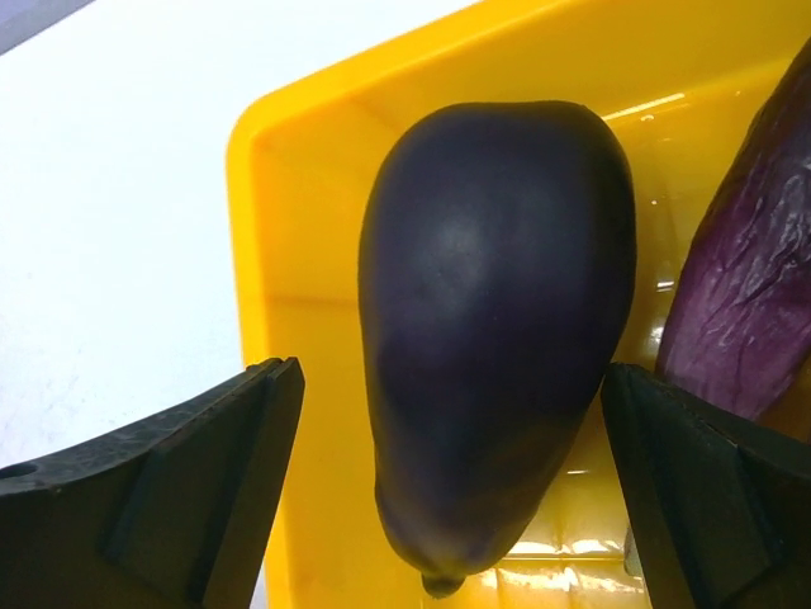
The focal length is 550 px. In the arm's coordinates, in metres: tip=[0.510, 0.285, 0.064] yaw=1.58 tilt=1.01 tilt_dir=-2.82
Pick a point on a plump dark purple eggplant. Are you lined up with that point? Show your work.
Plump dark purple eggplant: pixel (498, 256)
Spot straight below the gripper: (451, 371)
Offset right in the picture ≈ 0.025 m
Offset up in the picture ≈ 0.025 m
Picture right, in the arm's axes = (cos(yaw), sin(yaw)) = (cos(1.58), sin(1.58)) = (-0.009, 1.000)
Picture up, in the arm's axes = (-sin(yaw), cos(yaw)) = (-1.000, -0.009)
Move = offset right · picture right + offset up · picture up = 0.025 · (-0.009, 1.000) + 0.025 · (-1.000, -0.009) = (-0.025, 0.025) m
New position = tip + move = (0.510, 0.285) + (-0.025, 0.025) = (0.485, 0.310) m
Distance to move = √((-0.025)² + 0.025²) = 0.035 m
Lined up (within 0.02 m)? 0.035 ≥ 0.02, so no
